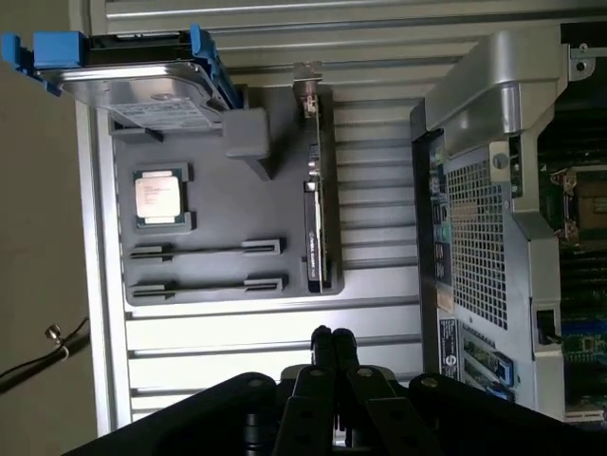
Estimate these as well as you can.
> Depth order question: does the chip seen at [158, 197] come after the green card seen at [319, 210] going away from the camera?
yes
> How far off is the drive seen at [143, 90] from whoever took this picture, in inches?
9.6
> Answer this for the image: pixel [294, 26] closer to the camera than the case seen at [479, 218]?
no
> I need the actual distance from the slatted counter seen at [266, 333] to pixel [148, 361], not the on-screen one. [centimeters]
12.4
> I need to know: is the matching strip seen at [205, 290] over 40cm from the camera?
no
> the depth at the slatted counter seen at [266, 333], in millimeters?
376
